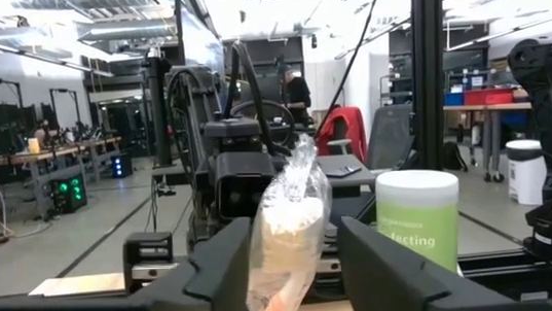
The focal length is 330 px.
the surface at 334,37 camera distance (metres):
5.9
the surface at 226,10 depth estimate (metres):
5.1
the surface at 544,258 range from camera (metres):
0.6
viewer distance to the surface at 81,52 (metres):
5.6
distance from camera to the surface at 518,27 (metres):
5.3
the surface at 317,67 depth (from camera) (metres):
6.0
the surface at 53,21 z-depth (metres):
5.1
